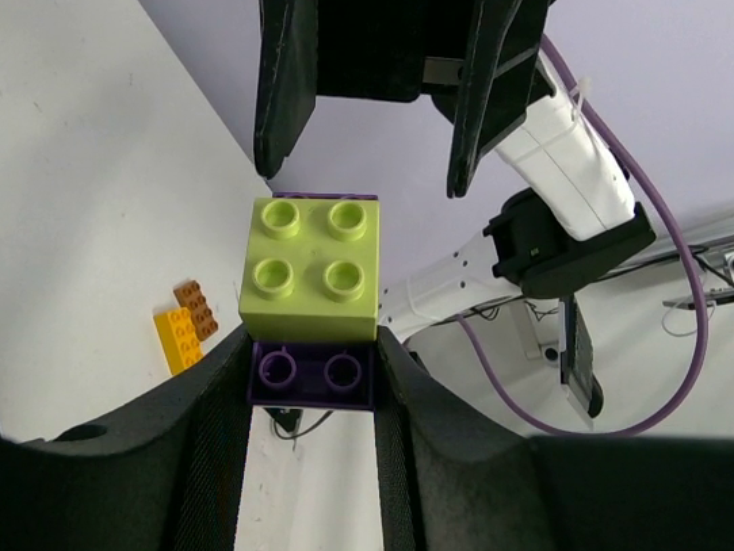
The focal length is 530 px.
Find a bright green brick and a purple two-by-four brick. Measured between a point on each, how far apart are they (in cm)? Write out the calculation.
Bright green brick: pixel (310, 279), depth ≈ 11.7 cm
Purple two-by-four brick: pixel (318, 375), depth ≈ 12.9 cm
Gap in the image plane ≈ 2.4 cm
Depth gap = 12.9 - 11.7 = 1.2 cm
Total distance = √(gap in the image plane² + depth gap²) = √(2.4² + 1.2²) = 2.7 cm
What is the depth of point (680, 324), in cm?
114.1
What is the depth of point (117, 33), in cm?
60.9
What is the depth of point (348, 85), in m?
0.198
